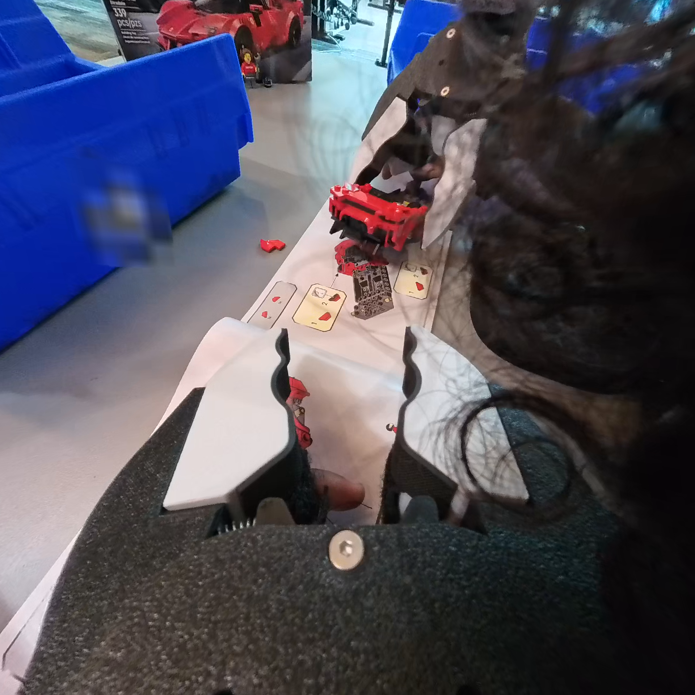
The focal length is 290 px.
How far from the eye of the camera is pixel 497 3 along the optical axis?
0.605 feet

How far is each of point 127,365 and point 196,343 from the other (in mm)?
39

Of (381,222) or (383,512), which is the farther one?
(381,222)

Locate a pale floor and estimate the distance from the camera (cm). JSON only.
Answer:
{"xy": [361, 37], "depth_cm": 325.4}

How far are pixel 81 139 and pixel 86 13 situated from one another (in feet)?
15.58

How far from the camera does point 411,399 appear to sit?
9.0 cm

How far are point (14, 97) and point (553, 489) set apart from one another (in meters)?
0.24

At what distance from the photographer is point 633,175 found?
0.15 m

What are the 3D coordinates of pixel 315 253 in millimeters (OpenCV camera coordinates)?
(-27, -80, 247)

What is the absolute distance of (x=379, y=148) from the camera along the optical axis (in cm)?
24.0

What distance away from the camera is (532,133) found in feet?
0.78

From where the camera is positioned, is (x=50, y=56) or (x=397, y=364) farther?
(x=50, y=56)

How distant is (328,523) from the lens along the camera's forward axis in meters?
0.13

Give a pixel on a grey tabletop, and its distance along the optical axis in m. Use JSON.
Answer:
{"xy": [113, 376], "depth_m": 0.170}

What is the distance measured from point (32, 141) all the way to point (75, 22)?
4411 mm

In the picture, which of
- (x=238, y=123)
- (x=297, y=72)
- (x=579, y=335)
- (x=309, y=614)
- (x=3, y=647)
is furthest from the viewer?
(x=297, y=72)

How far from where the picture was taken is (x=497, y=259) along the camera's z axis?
0.25m

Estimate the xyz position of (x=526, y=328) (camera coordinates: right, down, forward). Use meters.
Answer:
(0.129, -0.013, 0.210)

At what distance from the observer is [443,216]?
0.22 metres
